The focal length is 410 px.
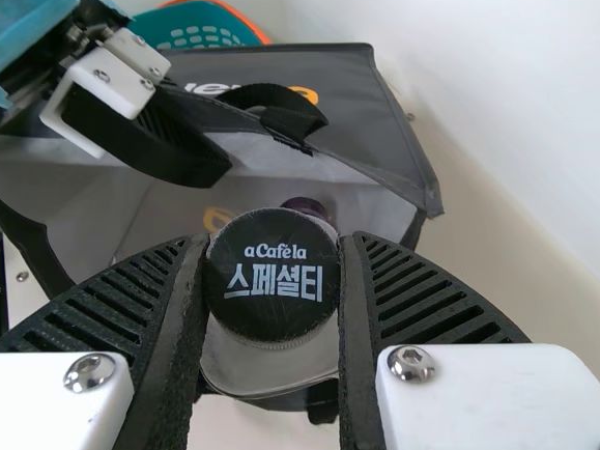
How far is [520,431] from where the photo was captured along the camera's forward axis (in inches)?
2.09

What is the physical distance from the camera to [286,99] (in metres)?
0.28

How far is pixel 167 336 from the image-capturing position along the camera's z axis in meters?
0.08

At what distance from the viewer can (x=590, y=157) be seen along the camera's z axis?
37.5 cm

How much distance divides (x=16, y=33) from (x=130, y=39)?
80 millimetres

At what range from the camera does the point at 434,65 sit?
0.52 metres

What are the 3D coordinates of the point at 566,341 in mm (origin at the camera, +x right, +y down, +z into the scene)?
(265, 116, 401)

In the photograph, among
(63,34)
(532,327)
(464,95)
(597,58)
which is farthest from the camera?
(464,95)

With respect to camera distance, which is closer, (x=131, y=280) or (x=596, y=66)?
(x=131, y=280)

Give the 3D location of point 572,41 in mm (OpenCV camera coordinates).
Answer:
(234, -157, 340)

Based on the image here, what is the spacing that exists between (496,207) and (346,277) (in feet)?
1.51

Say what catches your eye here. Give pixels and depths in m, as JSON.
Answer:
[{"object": "teal basket", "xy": [201, 27], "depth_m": 0.762}]

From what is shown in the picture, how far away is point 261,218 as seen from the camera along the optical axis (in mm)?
113

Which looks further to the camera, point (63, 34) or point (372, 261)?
point (63, 34)

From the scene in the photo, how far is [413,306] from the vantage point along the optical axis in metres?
0.09

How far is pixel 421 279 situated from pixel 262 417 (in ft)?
1.12

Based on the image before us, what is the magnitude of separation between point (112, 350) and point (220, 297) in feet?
0.11

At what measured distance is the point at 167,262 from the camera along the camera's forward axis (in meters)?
0.10
